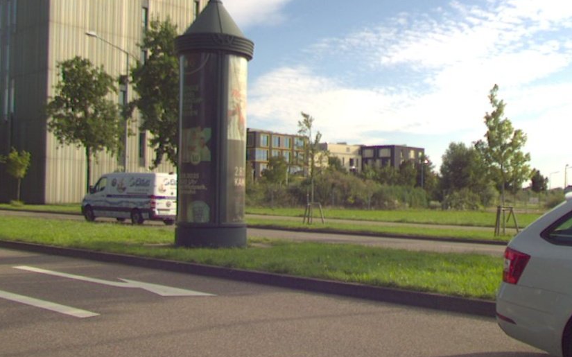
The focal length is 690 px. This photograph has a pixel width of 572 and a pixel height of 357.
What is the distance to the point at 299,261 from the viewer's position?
11.2 meters

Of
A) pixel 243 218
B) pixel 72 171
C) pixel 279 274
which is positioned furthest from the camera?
pixel 72 171

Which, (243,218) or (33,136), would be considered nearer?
(243,218)

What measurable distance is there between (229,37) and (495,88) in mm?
13022

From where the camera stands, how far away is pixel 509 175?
24.5 metres

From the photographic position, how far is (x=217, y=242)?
14.2 metres

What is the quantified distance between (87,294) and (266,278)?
248cm

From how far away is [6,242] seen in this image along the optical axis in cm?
1649

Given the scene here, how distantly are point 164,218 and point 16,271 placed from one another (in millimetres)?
16947

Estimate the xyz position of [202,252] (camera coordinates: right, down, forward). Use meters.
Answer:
(-1.56, 1.37, 13.27)

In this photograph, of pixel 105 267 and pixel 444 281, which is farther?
pixel 105 267

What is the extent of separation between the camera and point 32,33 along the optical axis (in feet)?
217

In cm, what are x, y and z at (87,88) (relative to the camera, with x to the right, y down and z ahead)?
(-1235, -550, 4421)

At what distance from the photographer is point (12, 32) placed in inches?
2737

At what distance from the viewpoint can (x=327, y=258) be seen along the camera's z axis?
11.8 m

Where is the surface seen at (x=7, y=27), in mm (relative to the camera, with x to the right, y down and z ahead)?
(-27523, -14591, 70515)

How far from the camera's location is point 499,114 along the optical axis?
24.0 m

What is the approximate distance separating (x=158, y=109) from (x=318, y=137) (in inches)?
366

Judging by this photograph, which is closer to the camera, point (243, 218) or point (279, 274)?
point (279, 274)

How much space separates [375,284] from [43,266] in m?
6.93

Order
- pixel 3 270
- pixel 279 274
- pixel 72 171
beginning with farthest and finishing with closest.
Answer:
pixel 72 171
pixel 3 270
pixel 279 274

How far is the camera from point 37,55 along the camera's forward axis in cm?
6540

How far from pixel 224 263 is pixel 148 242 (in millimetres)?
5322
